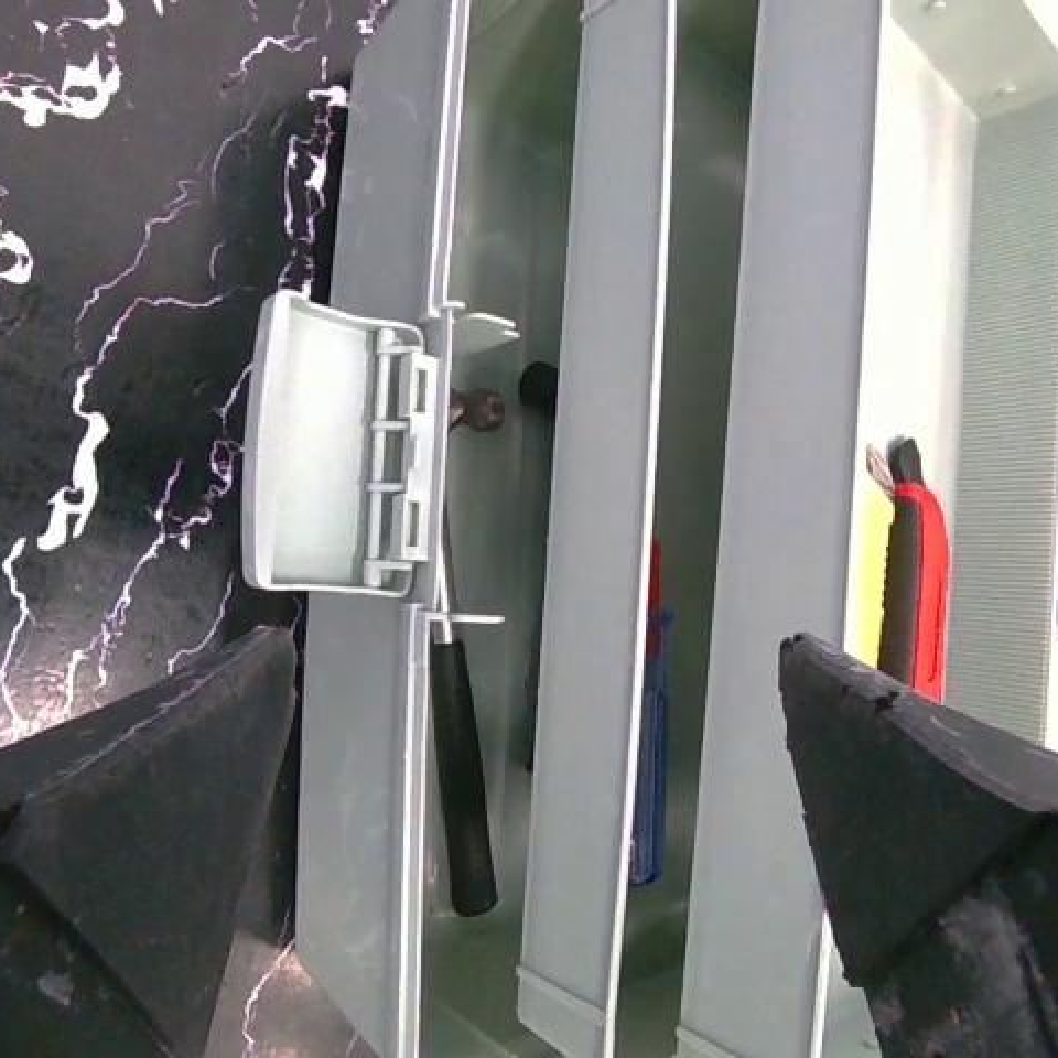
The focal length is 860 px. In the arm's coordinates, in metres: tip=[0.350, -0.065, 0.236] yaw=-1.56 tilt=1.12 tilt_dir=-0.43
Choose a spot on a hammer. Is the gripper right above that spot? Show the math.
Hammer: at (479, 408)
Spot straight below the gripper: (130, 620)
Gap right in the image ≈ 0.143 m
Gap up in the image ≈ 0.099 m
Image right, in the arm's axes = (cos(yaw), sin(yaw)) = (cos(-1.56), sin(-1.56)) = (0.011, -1.000)
Image up, in the arm's axes = (-sin(yaw), cos(yaw)) = (1.000, 0.011)
Move = gap right · image right + gap up · image up = 0.143 · (0.011, -1.000) + 0.099 · (1.000, 0.011) = (0.101, -0.142) m
Target = tip + move = (0.350, -0.065) + (0.101, -0.142) = (0.451, -0.207) m
Length of the move = √(0.101² + (-0.142)²) = 0.174 m
Lined up (within 0.02 m)? 0.174 ≥ 0.02, so no
